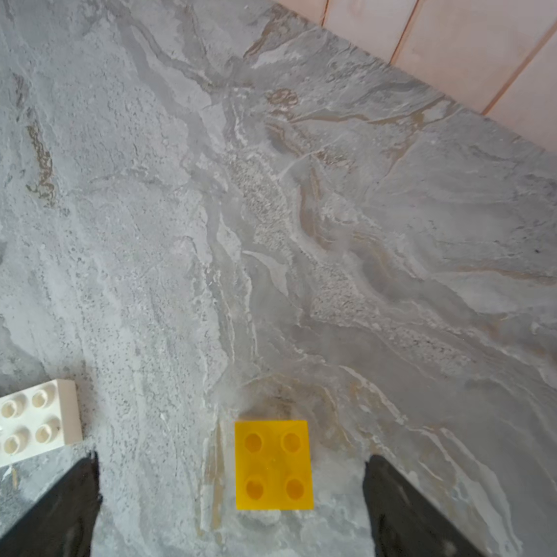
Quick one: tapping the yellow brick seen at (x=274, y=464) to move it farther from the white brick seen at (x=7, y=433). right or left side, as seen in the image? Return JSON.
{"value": "left"}
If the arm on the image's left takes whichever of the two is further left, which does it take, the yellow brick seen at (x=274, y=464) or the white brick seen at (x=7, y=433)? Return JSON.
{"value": "the white brick"}
